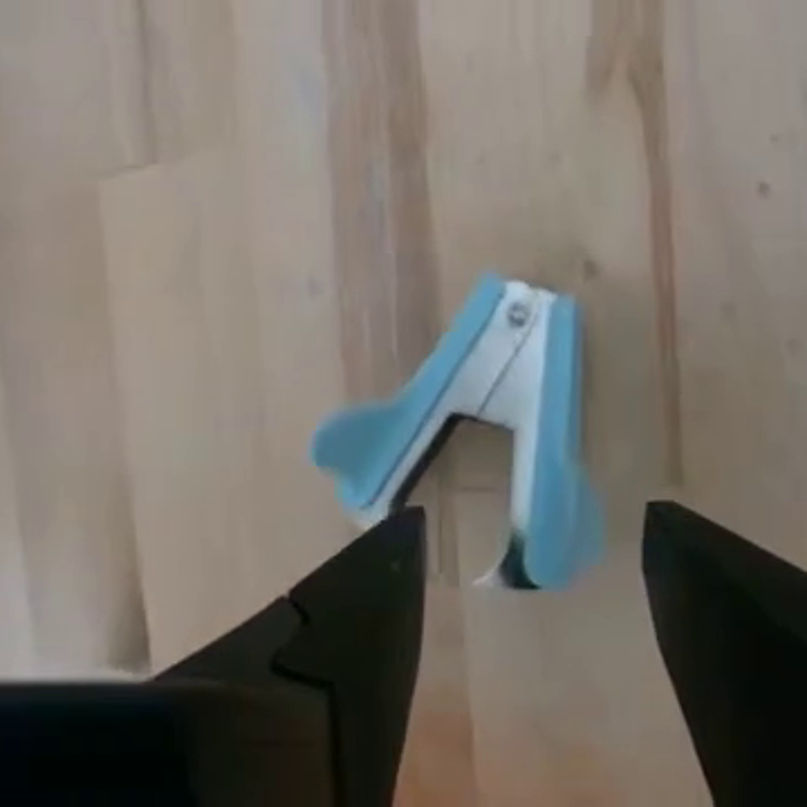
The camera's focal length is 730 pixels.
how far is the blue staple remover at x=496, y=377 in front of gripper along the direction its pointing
Something like 1.1 inches.
